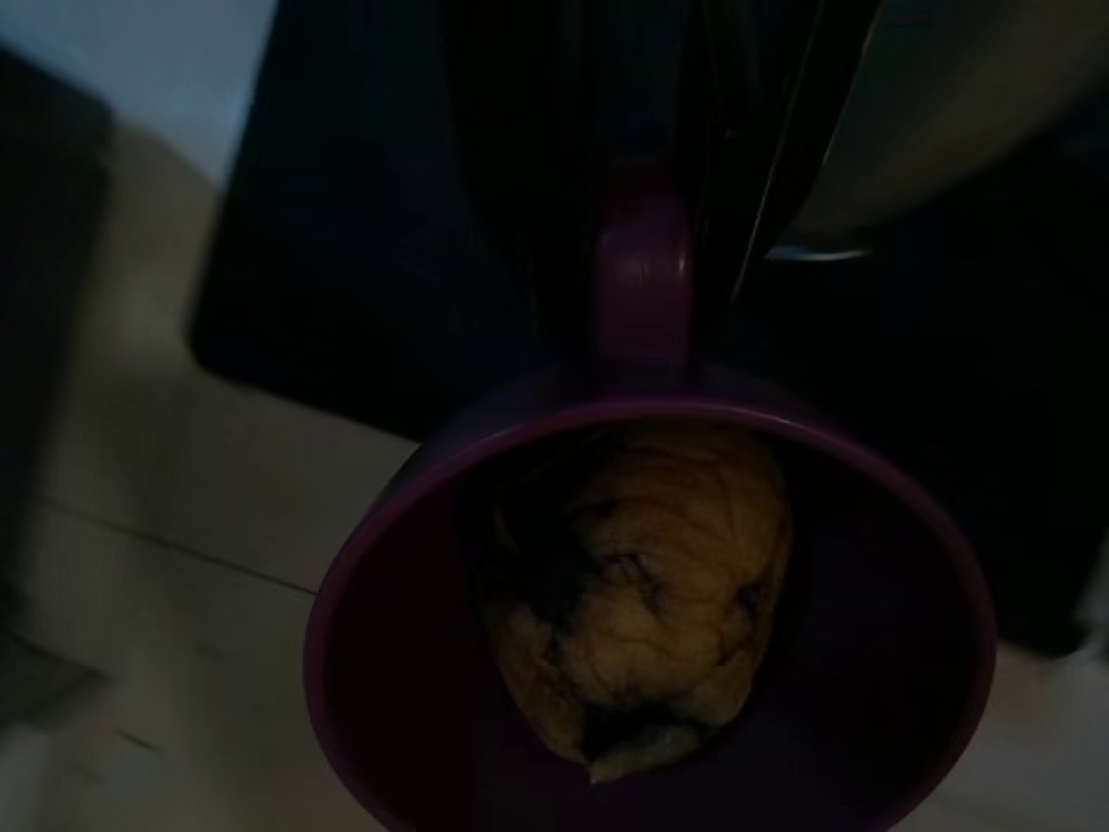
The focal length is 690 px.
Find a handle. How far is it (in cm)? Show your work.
Pixel: (642, 319)
Opposite edges: (596, 264), (690, 264)
Apparent size = 690 - 596 = 94 px
Physical size ≈ 1.1 cm
Depth = focal length · physical size / apparent size = 690 · 1.1 / 94 = 8.1 cm
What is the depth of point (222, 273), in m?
0.59
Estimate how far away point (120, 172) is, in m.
0.57
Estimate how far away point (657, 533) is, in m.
0.10
